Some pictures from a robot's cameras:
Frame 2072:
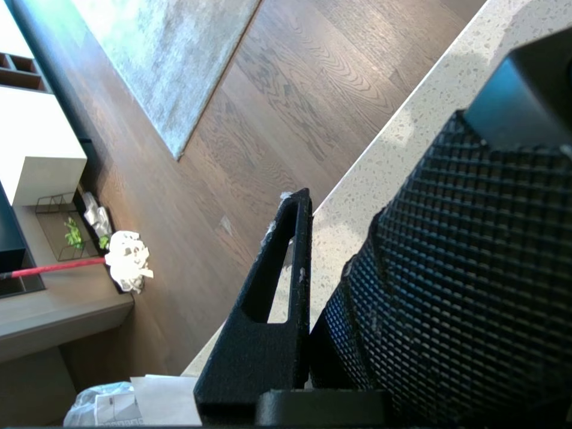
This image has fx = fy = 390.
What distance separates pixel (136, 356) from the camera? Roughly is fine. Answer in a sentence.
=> It's 2.5 metres away.
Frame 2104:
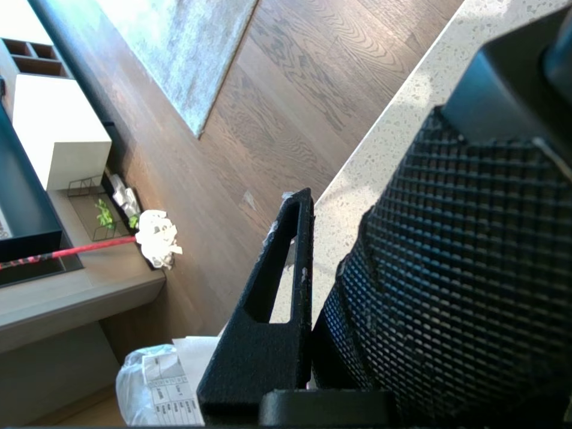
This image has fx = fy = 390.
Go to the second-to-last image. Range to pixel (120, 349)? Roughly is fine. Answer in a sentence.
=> It's 2.6 metres away.
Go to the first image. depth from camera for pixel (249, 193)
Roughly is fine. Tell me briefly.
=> Approximately 1.7 metres.
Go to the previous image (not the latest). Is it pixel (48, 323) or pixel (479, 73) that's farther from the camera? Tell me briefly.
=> Looks like pixel (48, 323).
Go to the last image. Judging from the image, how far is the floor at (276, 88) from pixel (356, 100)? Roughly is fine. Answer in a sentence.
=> I'd say 0.4 metres.
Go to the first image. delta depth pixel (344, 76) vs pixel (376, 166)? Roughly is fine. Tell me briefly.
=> 1.0 metres, approximately.
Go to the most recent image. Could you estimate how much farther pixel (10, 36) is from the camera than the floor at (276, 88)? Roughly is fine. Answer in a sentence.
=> Pixel (10, 36) is 1.1 metres farther back.
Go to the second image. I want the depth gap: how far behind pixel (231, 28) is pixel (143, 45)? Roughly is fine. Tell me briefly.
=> Roughly 0.5 metres farther from the camera.
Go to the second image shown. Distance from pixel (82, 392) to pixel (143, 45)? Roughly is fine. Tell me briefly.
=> ~2.4 metres
